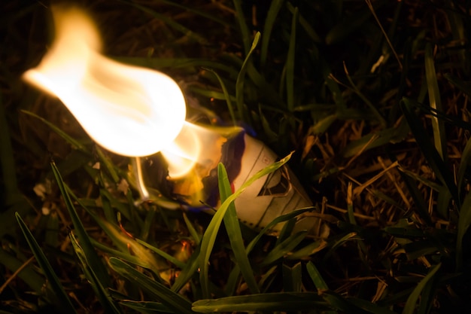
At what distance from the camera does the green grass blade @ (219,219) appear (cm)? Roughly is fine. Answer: I'd say 42 centimetres.
